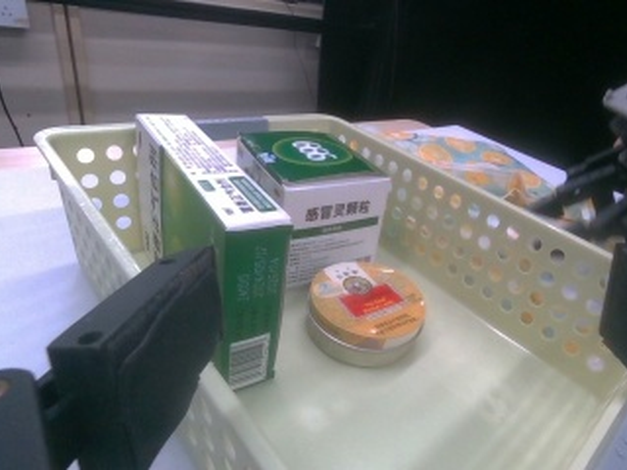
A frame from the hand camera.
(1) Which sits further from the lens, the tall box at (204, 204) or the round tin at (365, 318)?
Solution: the round tin
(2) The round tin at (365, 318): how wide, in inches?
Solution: approximately 2.6 inches
